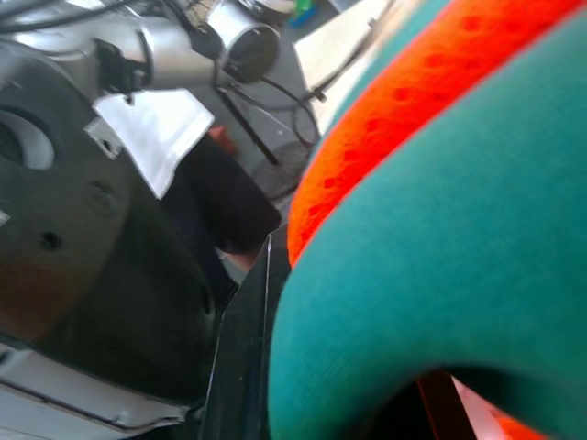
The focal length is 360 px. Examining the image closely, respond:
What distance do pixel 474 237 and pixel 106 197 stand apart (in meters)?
0.205

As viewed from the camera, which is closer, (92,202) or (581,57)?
(581,57)

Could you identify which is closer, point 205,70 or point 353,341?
point 353,341

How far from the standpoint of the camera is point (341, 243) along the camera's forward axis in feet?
0.172

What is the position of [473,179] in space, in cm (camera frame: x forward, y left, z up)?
(4.7, -2.4, 0.5)

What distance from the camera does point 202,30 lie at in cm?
35.3

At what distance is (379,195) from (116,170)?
20.7 cm

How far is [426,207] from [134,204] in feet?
0.710

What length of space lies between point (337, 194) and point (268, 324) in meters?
0.026

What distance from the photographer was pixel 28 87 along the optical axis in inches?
7.61

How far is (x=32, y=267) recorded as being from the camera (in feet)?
0.542

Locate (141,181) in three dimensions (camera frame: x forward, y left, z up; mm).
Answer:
(247, 101, 27)

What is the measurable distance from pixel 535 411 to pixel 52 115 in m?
0.237

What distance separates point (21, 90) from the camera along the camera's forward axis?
189 millimetres

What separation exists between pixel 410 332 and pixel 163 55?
35.7 cm

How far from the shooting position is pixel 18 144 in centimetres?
18.2

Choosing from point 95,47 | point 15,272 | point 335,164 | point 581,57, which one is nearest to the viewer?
point 581,57

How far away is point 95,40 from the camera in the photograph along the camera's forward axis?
0.944ft

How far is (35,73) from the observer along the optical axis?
0.201 metres

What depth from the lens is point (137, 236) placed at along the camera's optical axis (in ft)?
0.787

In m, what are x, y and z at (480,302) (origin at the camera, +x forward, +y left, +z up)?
(0.048, -0.026, -0.011)

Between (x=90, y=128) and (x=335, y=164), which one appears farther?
(x=90, y=128)

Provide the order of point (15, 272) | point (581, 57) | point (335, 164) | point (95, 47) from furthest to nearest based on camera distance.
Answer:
point (95, 47) > point (15, 272) > point (335, 164) > point (581, 57)
